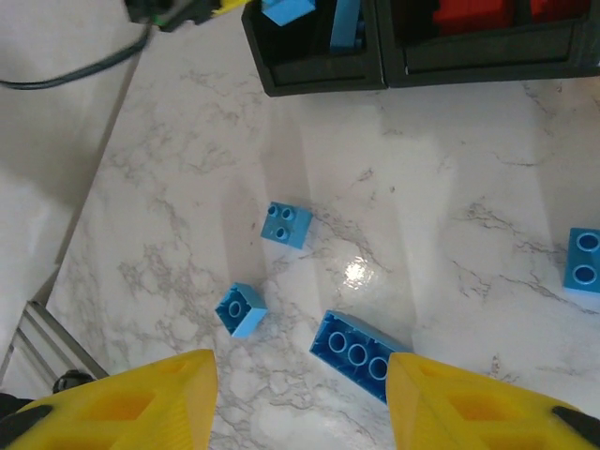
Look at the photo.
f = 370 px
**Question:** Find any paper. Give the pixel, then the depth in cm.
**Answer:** I don't see any paper in this image.

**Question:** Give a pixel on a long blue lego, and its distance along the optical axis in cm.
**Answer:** 361,354, 24 cm

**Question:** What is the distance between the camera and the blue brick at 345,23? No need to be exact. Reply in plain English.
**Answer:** About 29 cm from the camera.

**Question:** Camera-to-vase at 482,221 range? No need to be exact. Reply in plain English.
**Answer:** I'd need a view that shows the vase, and this one doesn't.

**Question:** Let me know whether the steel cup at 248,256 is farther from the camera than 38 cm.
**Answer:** This photo doesn't show any steel cup.

